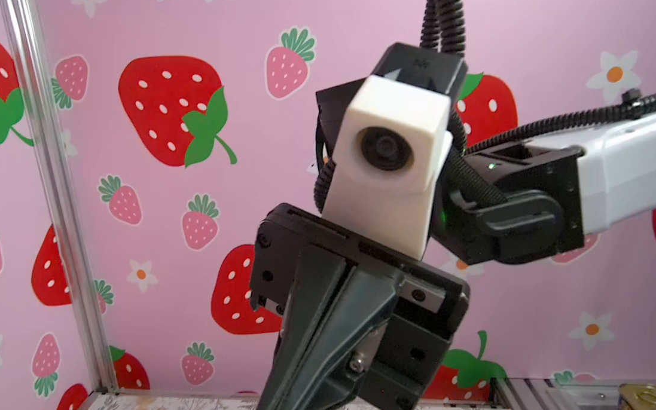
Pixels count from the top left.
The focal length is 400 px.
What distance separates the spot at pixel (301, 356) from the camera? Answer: Somewhere near 15 cm.
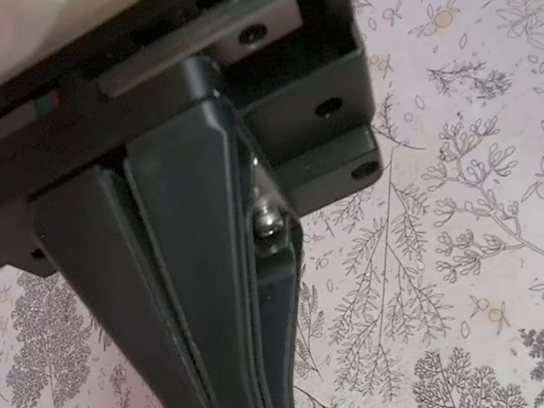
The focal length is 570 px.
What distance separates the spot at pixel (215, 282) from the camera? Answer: Somewhere near 11 cm.
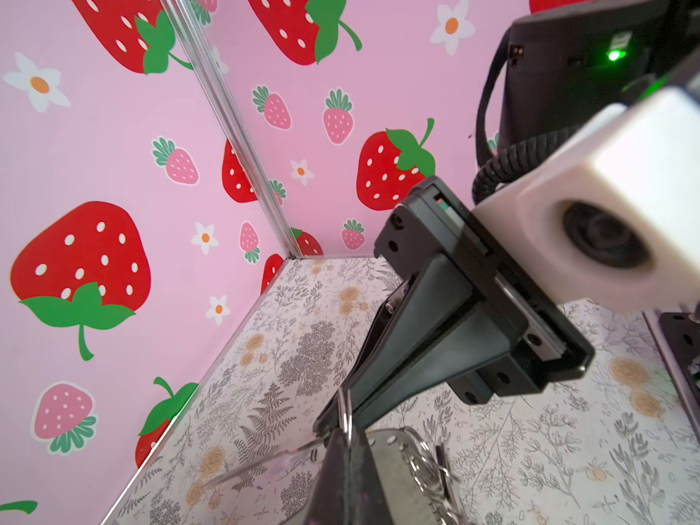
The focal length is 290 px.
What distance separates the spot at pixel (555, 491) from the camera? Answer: Somewhere near 31 cm.
